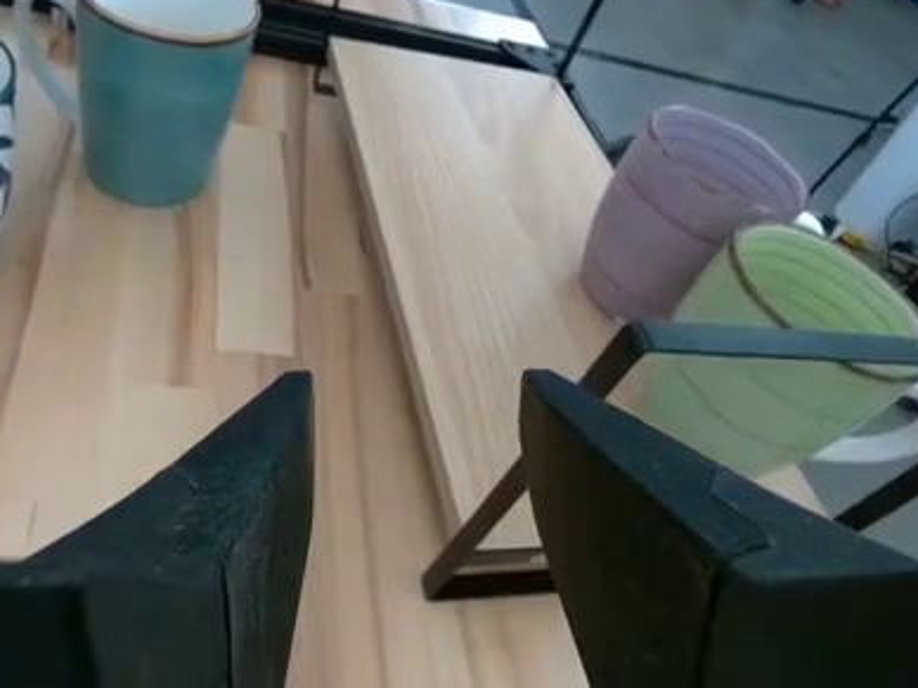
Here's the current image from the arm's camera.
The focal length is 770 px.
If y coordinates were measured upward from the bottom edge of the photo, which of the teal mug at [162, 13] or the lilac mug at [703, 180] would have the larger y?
the teal mug
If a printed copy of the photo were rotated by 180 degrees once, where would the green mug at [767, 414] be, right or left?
left
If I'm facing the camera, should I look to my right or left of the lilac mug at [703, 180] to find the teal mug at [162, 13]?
right
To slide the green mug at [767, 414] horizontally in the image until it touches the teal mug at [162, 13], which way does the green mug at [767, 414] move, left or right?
left
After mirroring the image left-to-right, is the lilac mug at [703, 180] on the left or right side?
left
